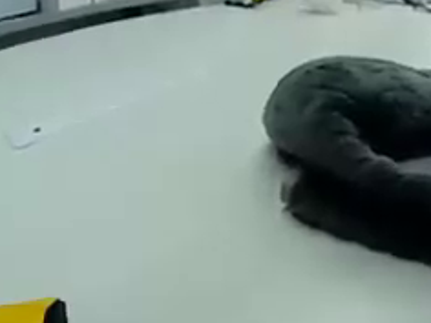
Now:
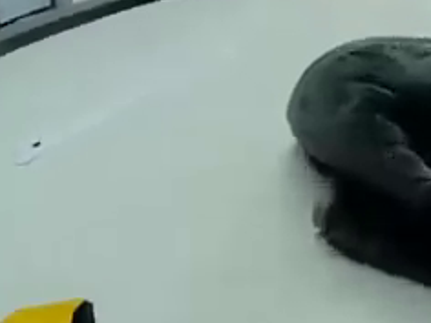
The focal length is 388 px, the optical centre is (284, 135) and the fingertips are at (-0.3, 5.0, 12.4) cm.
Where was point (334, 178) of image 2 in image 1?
[300, 166]
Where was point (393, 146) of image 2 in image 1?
[344, 136]
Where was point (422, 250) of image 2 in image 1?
[368, 217]
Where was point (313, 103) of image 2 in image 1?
[285, 106]
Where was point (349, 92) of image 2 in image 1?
[314, 95]
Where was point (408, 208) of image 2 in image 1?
[356, 189]
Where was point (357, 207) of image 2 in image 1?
[317, 185]
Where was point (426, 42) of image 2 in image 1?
[381, 62]
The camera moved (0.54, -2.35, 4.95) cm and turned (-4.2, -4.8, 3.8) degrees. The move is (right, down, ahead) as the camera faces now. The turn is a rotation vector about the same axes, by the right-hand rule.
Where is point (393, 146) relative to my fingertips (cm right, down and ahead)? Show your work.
Same point in image 1: (344, 136)
Lens distortion: small
Corrected for the turn = (344, 136) rotated by (4.2, 4.8, -3.8) degrees = (377, 102)
Parallax in y = 102 - 146 = -44 px
Pixels from centre = 102 - 135 = -33 px
Depth = (focal length * move down - pixels from centre * move ahead) / parallax = (388 * (-2.35) - (-33) * 4.95) / (-44) = (-911.8 - (-163.35)) / (-44) = -748.45 / (-44) = 17.0 cm
Right of the camera = (x - centre x) * depth / focal length = (393 - 284) * 17.0 / 388 = 4.8 cm
Down from the camera = (y - centre y) * depth / focal length = (146 - 135) * 17.0 / 388 = 0.5 cm
Offset = (right, down, depth) - fingertips = (4.8, 0.5, 17.0) - (-0.3, 5.0, 12.4) = (5.1, -4.5, 4.6) cm
Is that point where the fingertips would close? no
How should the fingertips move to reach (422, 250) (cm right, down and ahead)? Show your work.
Same point in image 1: (368, 217)
Lens distortion: too large to triangulate
Depth by eye ~ 17.2 cm
Right of the camera ~ 6.6 cm
Down from the camera ~ 5.5 cm
Offset = (right, down, depth) - fingertips = (6.6, 5.5, 17.2) - (-0.3, 5.0, 12.4) = (6.9, 0.5, 4.8) cm
Is that point where the fingertips would close? no
